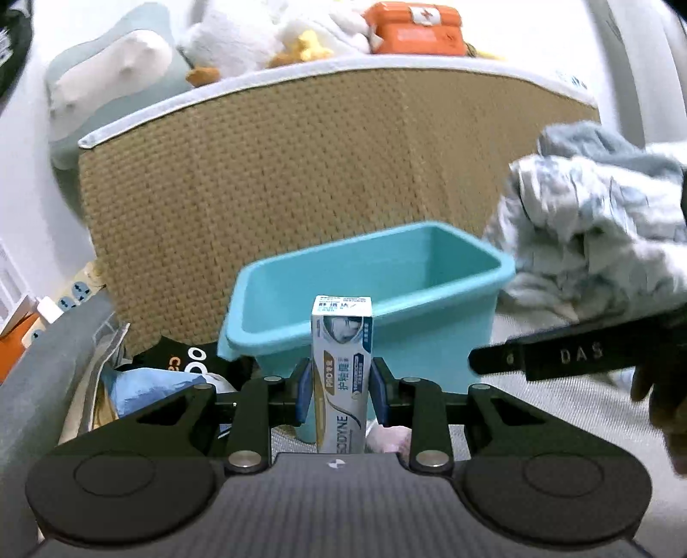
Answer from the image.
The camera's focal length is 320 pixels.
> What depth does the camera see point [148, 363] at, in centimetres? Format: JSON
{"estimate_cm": 36.4}
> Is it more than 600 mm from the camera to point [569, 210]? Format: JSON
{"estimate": false}
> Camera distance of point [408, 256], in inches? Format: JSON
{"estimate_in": 16.0}
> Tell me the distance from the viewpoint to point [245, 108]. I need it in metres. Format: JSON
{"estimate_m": 0.404}
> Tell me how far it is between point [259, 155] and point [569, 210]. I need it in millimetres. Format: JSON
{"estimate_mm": 421}
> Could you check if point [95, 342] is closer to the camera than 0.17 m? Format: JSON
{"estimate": false}
